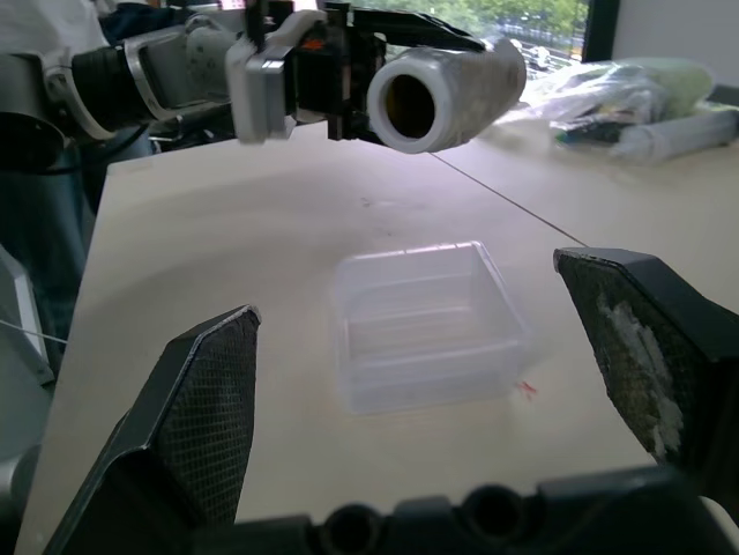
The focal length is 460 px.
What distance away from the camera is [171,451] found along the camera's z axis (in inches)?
2.46

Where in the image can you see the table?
(232, 231)

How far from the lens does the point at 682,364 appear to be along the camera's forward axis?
6.2 centimetres

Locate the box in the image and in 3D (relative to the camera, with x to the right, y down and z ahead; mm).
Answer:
(427, 330), at (41, 34, 289)

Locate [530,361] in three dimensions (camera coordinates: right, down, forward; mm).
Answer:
(99, 50, 267)

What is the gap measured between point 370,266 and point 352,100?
11.9 cm

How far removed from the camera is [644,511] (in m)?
0.045

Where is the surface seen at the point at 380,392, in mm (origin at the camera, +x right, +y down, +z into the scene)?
(9, 62, 242)

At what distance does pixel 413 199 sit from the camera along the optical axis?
1.531ft

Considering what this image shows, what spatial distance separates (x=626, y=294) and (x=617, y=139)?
510 millimetres

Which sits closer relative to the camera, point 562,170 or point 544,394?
point 544,394

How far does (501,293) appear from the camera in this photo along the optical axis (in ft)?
0.966

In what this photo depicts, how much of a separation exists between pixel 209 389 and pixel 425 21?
0.767 feet

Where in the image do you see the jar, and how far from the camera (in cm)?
(445, 94), 20.2 cm

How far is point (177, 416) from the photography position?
0.214 feet

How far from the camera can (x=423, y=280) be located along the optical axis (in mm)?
327

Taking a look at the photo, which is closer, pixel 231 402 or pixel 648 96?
pixel 231 402

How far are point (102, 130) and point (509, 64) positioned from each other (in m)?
0.282

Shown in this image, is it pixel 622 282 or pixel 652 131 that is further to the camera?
pixel 652 131

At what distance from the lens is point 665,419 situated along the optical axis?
0.218 feet
